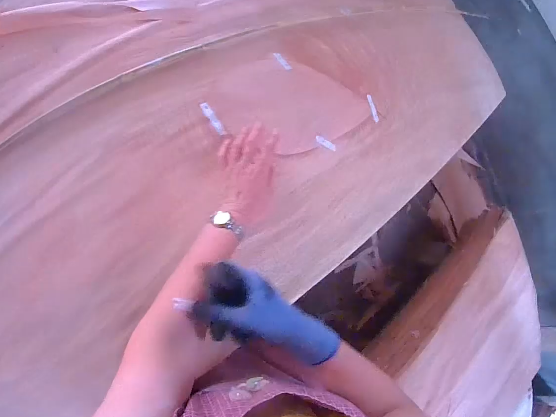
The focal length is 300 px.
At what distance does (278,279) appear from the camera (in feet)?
1.845

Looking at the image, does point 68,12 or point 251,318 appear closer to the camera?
point 251,318

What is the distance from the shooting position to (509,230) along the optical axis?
47.07 inches

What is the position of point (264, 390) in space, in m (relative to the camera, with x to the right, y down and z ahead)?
(-0.013, 0.178, 0.261)

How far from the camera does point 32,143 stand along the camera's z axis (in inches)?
14.94

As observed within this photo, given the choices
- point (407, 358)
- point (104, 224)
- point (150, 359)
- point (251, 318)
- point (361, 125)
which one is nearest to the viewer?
point (150, 359)

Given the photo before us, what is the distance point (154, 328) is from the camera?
0.965 ft

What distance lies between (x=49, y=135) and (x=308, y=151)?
48.4 centimetres

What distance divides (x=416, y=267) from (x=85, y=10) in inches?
69.72

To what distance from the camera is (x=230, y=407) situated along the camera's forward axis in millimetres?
232

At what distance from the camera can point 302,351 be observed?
32.3 cm

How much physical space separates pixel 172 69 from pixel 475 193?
82.69 inches

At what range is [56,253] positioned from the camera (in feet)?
1.290

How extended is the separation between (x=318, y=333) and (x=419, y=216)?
4.974 feet

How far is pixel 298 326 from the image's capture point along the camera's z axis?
329mm

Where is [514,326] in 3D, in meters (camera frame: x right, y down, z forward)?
(1.164, 0.551, 1.059)

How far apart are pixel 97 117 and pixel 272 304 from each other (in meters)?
0.411

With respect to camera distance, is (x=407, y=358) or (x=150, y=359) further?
(x=407, y=358)

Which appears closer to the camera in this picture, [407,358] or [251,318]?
[251,318]

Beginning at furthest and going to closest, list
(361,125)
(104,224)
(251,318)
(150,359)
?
(361,125)
(104,224)
(251,318)
(150,359)

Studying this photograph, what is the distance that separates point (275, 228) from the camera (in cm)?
55.8

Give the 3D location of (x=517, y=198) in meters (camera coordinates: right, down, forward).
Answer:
(1.685, -0.103, 1.639)

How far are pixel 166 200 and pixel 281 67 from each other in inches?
13.70
